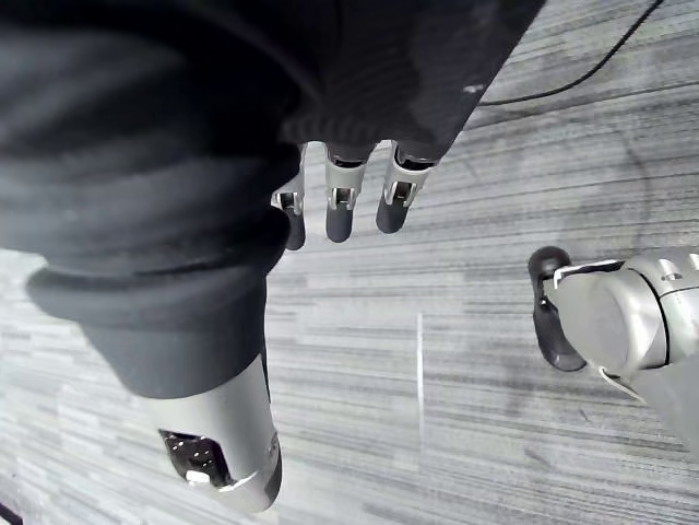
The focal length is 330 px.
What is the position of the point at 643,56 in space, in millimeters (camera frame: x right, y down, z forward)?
(449, -324, 475)

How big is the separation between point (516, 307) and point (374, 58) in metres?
0.59

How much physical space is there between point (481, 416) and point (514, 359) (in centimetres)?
12.1

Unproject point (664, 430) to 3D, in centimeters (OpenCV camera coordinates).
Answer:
(48.1, 22.7, 47.9)

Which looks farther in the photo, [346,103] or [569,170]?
[569,170]

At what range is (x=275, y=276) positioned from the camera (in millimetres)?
786

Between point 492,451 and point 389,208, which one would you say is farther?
point 492,451

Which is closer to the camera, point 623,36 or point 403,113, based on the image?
point 403,113

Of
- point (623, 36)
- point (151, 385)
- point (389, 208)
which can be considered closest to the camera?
point (151, 385)

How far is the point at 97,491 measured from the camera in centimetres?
118.4

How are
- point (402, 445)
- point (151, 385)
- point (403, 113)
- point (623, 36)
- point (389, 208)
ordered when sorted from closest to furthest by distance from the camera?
point (151, 385) < point (403, 113) < point (389, 208) < point (623, 36) < point (402, 445)

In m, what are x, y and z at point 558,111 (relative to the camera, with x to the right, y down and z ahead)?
(0.350, -0.263, 0.526)

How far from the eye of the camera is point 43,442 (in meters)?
1.37

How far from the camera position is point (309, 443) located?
76.0 centimetres

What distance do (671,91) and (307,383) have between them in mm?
808

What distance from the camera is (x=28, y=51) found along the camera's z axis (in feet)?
0.10

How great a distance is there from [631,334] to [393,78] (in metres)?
0.24

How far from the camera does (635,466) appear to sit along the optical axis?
1.629 feet

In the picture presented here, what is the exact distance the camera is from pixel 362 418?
2.293 feet

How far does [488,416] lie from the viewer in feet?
1.93

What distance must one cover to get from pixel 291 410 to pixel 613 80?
2.813 feet

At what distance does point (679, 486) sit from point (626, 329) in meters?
0.49

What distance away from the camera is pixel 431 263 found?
0.62 meters
